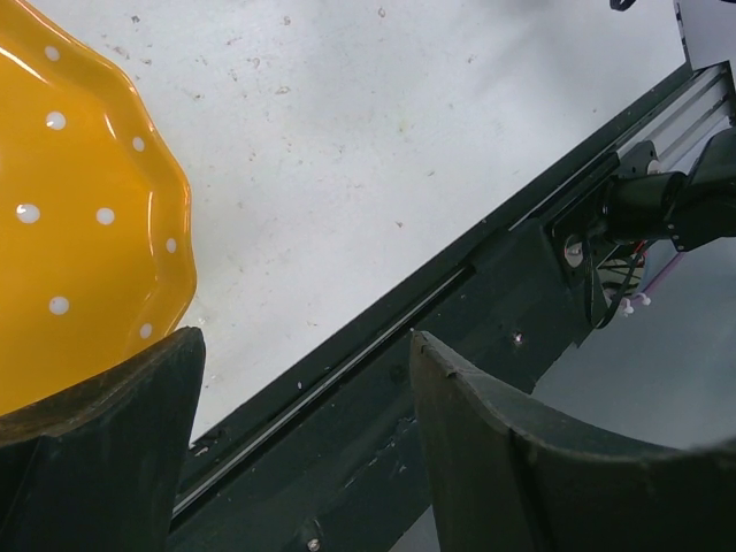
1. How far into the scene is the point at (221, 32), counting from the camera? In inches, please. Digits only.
11.3
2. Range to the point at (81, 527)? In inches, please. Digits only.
2.8
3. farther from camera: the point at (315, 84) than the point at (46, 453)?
yes
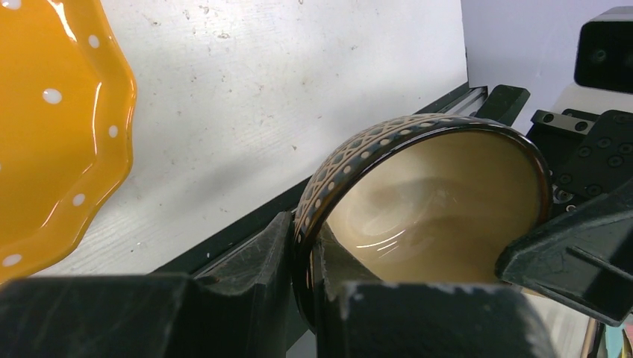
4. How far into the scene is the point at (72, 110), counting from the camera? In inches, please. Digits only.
6.7
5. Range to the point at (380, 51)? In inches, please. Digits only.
16.9
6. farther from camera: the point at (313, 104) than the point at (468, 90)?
no
